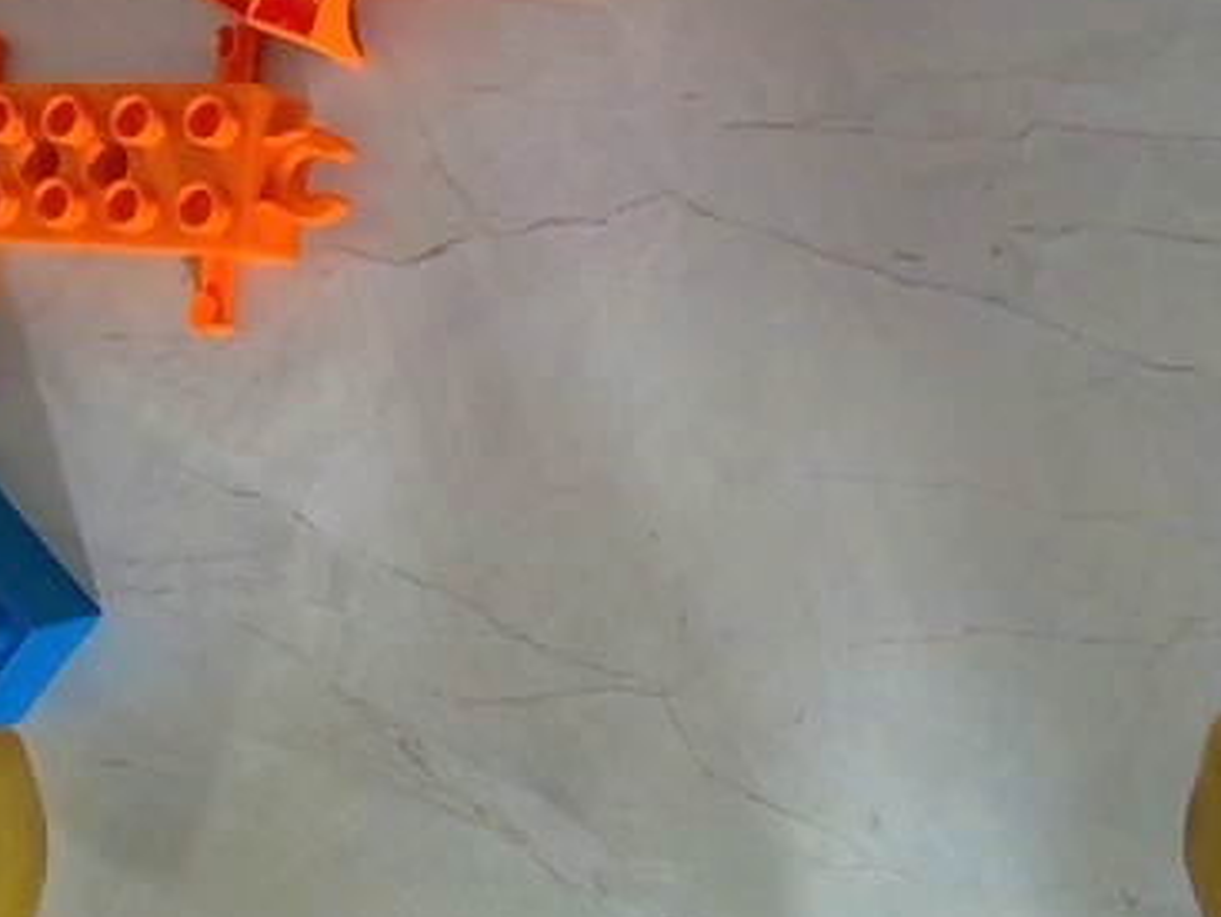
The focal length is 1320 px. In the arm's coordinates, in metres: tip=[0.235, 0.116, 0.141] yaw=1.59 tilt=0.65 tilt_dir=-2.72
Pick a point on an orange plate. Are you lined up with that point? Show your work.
Orange plate: pixel (78, 165)
Where the gripper would land if it went straight down: (837, 609)
Gap right in the picture: about -0.138 m
Gap up in the picture: about 0.082 m
Picture right, in the arm's axes = (cos(yaw), sin(yaw)) = (cos(1.59), sin(1.59)) = (-0.019, 1.000)
Picture up, in the arm's axes = (-sin(yaw), cos(yaw)) = (-1.000, -0.019)
Move = gap right * picture right + gap up * picture up = -0.138 * (-0.019, 1.000) + 0.082 * (-1.000, -0.019) = (-0.079, -0.140) m
New position = tip + move = (0.235, 0.116) + (-0.079, -0.140) = (0.156, -0.024) m
Distance to move = sqrt((-0.079)^2 + (-0.140)^2) = 0.161 m
Lined up (within 0.02 m)? 0.161 >= 0.02, so no
